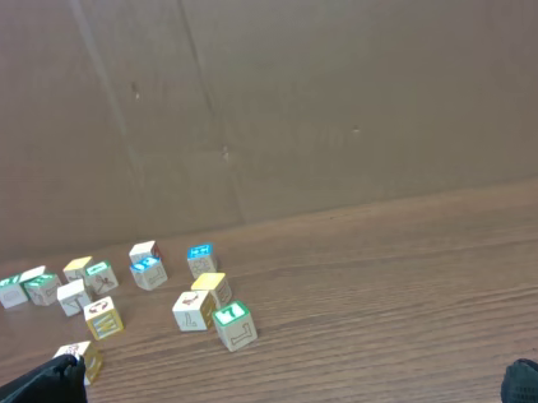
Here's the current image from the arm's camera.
**Is the pale wooden cube @ (195, 306) inside 0.23 m of the manipulator's finger tips? Write 1 for yes and 0 for no.**
0

**how much further forward from the jaw tips to the teal-sided cube @ (231, 318)
Measure in m. Use a full sentence.**
The approach-axis offset between the TCP and the teal-sided cube @ (231, 318) is 0.24 m.

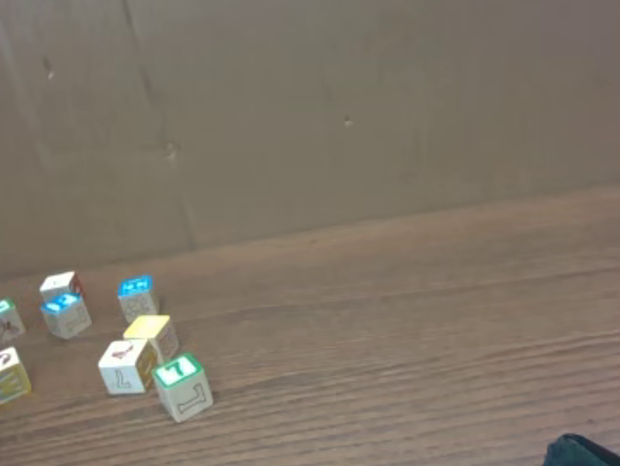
**Is the white football cube @ (129, 361) inside 0.49 m of the manipulator's finger tips? Write 1 for yes and 0 for no.**
1

**how much further forward from the jaw tips to the pale wooden cube @ (6, 380)
Measure in m. Use a full sentence.**
The approach-axis offset between the TCP and the pale wooden cube @ (6, 380) is 0.29 m.

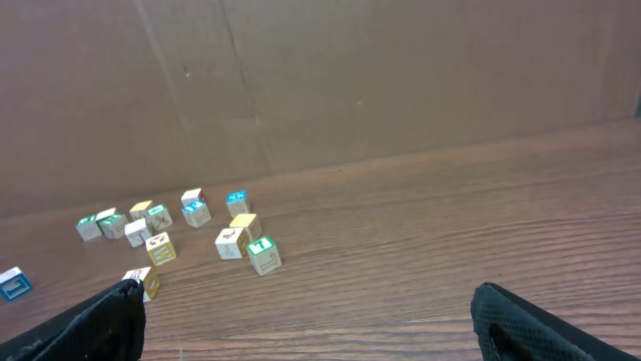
**Is the teal-sided cube @ (261, 249) inside 0.15 m of the manipulator's finger tips? Write 1 for yes and 0 for no.**
0

**how much further forward from the jaw tips to the pale wooden cube @ (161, 251)
Measure in m. Use a full sentence.**
The approach-axis offset between the TCP and the pale wooden cube @ (161, 251) is 0.29 m.

